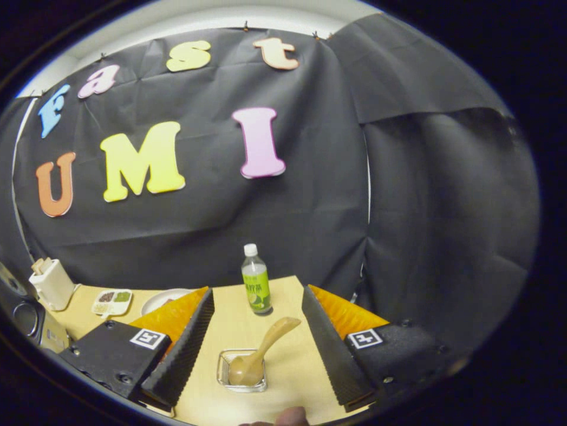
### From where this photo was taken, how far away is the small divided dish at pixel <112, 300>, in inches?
14.5 in.

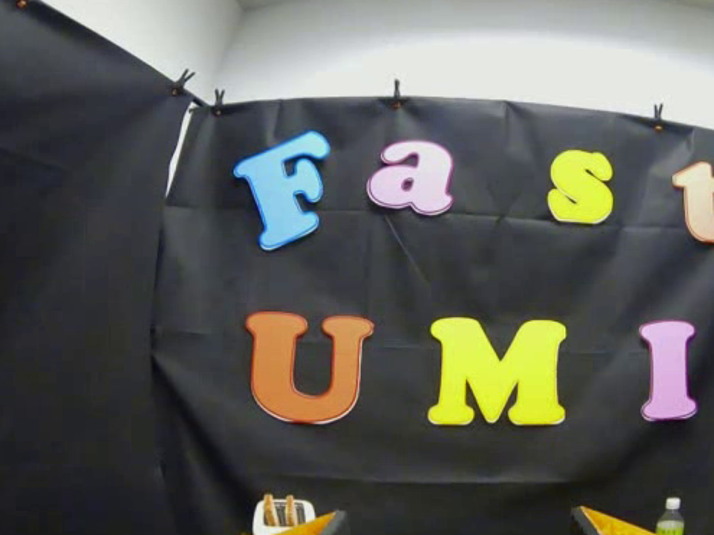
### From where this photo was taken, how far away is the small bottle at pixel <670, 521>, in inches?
22.4 in.

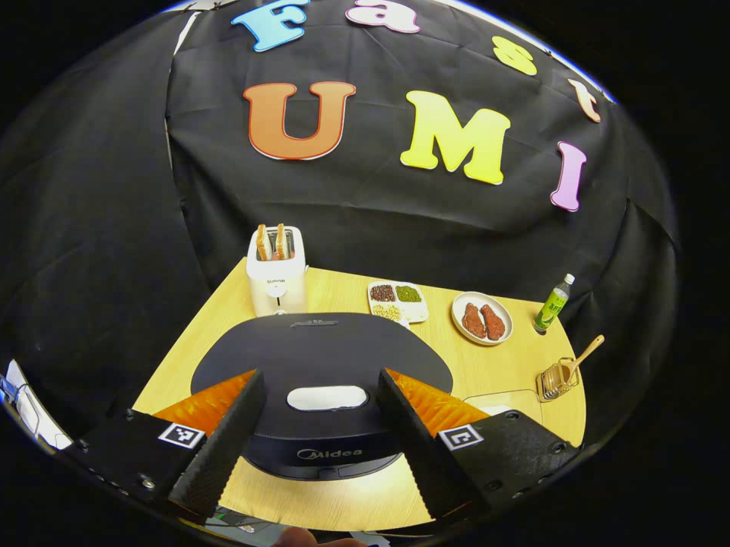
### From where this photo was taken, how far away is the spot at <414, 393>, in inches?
4.6 in.

